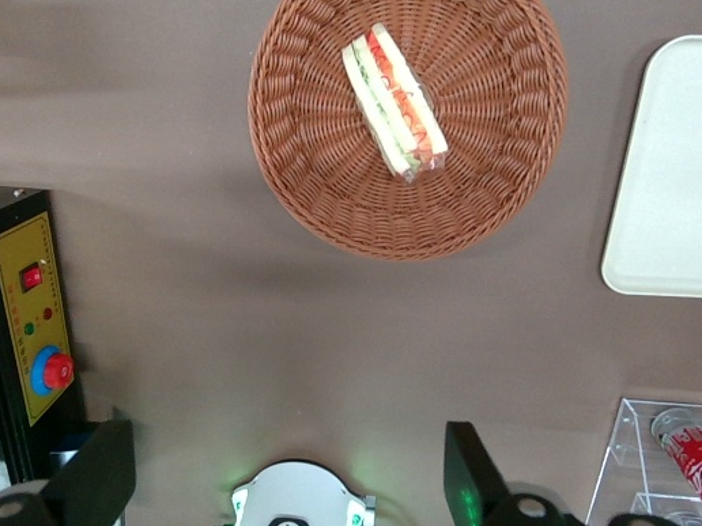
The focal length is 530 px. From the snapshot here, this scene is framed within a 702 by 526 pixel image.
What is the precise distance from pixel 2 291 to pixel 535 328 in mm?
580

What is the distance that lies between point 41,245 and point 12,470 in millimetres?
260

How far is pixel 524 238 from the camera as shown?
1.916ft

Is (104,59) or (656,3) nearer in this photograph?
(656,3)

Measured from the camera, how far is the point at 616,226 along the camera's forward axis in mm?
570

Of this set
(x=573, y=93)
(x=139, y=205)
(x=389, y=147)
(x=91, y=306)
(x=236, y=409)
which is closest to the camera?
(x=389, y=147)

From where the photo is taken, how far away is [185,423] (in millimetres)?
711

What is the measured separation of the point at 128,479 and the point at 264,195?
1.515 feet

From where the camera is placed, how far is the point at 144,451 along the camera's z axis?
2.410 ft

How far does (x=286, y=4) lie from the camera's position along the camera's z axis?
0.46m

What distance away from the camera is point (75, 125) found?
1.850 ft

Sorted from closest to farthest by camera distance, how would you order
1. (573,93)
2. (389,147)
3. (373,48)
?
1. (389,147)
2. (373,48)
3. (573,93)

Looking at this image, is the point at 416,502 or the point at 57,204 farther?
the point at 416,502

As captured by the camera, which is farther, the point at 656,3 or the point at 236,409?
the point at 236,409

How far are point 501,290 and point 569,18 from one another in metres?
0.29

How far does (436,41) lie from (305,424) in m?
0.49

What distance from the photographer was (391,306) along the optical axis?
2.052ft

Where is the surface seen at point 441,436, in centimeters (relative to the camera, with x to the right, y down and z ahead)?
(11.8, 22.7, 69.3)

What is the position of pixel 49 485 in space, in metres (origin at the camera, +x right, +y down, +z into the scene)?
(-0.065, 0.049, 0.112)

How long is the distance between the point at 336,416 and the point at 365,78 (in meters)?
0.43

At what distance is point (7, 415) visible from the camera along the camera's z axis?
56.1 centimetres

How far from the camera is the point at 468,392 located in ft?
2.18

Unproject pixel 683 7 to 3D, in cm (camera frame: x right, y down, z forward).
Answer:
(30.5, -23.5, 49.1)
